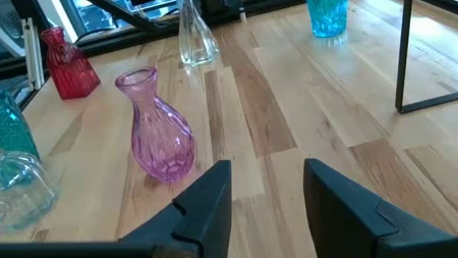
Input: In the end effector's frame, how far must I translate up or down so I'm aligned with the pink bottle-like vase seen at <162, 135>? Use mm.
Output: down by 67 mm
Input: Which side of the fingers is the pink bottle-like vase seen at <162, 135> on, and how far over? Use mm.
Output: left by 80 mm
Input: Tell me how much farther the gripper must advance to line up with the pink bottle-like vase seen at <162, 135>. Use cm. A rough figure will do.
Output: 18 cm
